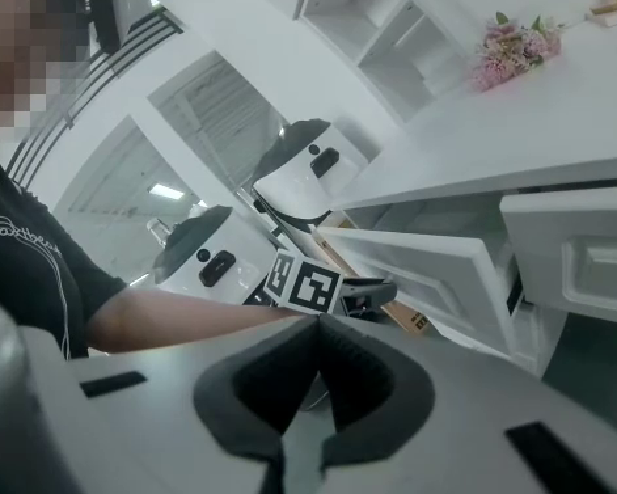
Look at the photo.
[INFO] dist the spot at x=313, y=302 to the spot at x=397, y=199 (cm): 17
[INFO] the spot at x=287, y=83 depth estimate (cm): 106
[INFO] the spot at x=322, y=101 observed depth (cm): 100
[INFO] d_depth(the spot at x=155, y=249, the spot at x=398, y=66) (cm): 411
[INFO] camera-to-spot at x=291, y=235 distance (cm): 114
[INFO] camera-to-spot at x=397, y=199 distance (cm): 25
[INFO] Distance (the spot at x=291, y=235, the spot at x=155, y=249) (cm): 522
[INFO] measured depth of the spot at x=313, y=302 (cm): 24
